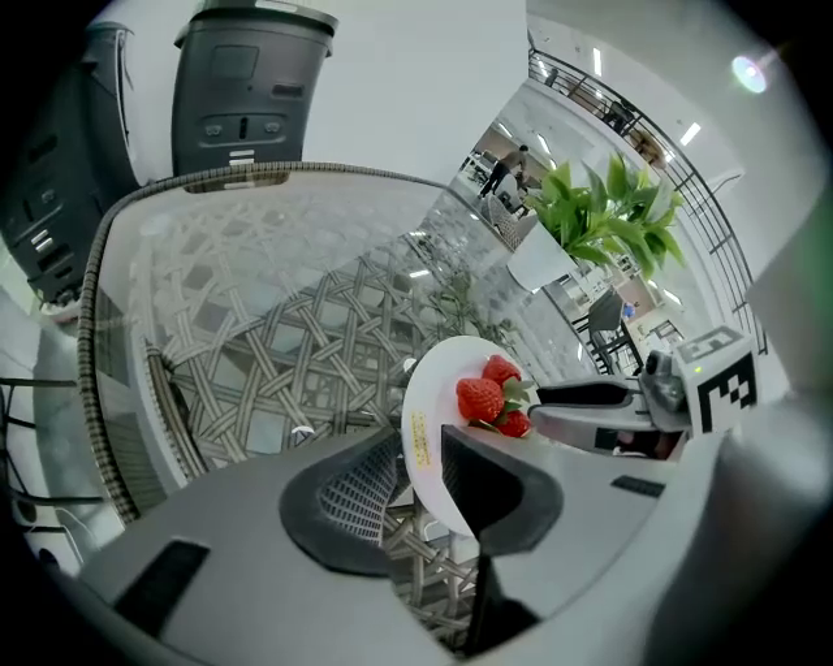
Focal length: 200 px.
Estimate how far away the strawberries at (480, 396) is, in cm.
13.0
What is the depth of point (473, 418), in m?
0.12
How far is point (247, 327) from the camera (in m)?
0.10
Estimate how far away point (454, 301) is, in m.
0.22
